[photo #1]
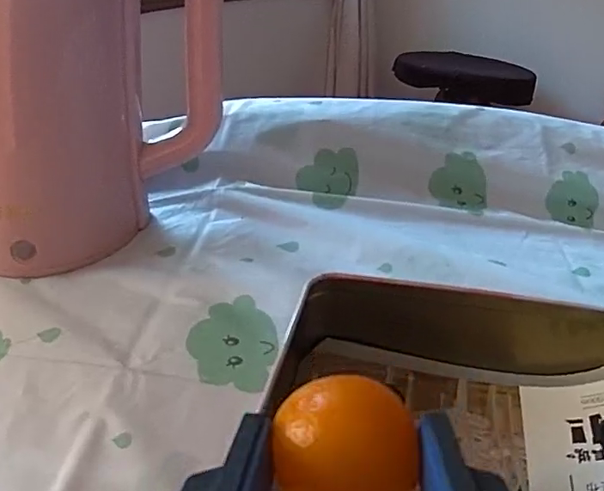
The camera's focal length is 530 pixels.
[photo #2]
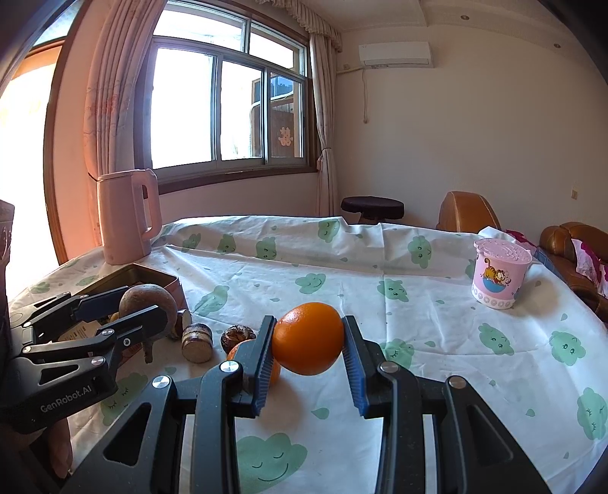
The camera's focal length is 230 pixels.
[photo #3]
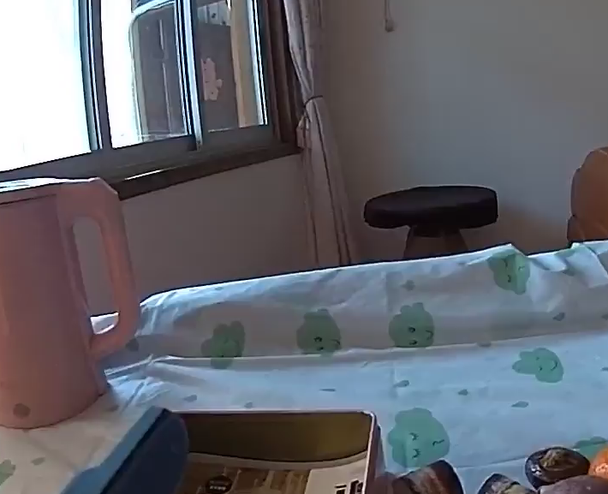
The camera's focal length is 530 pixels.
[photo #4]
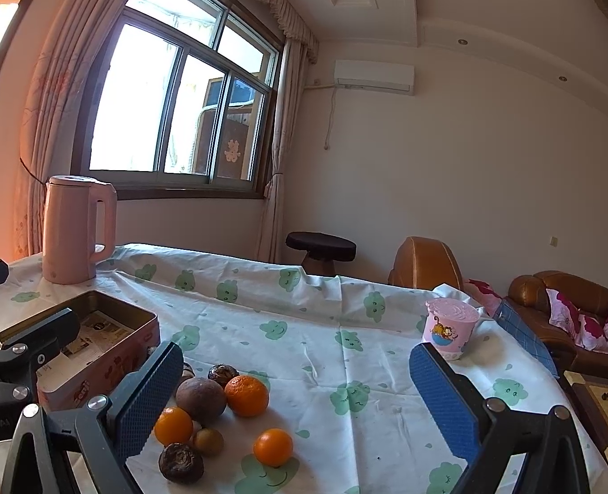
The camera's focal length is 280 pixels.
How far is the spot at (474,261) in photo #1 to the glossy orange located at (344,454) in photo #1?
22.0 centimetres
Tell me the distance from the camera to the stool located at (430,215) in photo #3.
210.1 centimetres
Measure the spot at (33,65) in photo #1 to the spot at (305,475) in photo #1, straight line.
26.1 centimetres
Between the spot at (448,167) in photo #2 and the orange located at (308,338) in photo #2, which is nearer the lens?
The orange located at (308,338) in photo #2
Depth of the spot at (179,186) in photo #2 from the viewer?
116.9 centimetres
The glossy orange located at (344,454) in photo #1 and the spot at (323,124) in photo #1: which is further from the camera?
The spot at (323,124) in photo #1
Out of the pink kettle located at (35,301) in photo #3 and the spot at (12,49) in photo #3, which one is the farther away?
The spot at (12,49) in photo #3
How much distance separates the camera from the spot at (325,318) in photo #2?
10.2 centimetres
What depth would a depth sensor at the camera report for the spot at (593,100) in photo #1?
213.0 centimetres
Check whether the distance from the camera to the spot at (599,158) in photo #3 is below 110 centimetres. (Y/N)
N
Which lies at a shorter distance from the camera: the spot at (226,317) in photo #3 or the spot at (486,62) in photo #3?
The spot at (226,317) in photo #3
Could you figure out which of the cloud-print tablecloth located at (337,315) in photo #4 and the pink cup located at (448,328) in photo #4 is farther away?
The cloud-print tablecloth
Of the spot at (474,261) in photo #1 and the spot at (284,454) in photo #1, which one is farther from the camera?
The spot at (474,261) in photo #1
